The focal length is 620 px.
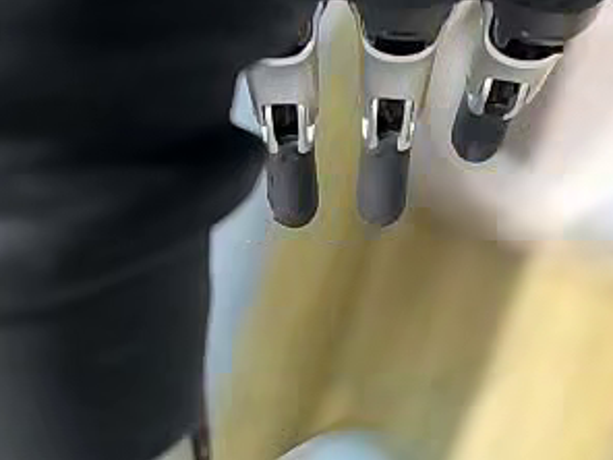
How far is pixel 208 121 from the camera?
0.057 metres

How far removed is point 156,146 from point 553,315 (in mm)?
234

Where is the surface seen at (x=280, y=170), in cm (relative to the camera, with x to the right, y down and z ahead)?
(-0.6, -1.4, 15.2)

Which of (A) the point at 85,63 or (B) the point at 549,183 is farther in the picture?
(B) the point at 549,183

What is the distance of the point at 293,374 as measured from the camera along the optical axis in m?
0.410

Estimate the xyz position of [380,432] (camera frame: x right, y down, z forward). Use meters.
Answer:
(0.042, 0.113, 0.346)

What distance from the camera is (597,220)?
0.214 m

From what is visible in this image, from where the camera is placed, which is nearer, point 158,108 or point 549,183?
point 158,108

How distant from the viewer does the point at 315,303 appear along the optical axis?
1.328ft

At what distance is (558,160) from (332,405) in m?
0.232

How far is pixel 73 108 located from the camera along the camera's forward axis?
0.047 meters

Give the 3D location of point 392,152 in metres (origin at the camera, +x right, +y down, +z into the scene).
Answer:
(0.022, -0.020, 0.160)

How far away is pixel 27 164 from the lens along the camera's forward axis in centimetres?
4.8

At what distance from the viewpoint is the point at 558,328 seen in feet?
0.816

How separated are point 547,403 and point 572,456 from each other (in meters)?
0.023

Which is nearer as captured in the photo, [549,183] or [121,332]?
[121,332]

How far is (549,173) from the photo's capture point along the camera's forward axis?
23.6 centimetres

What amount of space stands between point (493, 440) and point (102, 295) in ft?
0.819

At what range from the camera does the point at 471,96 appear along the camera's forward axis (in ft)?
0.476
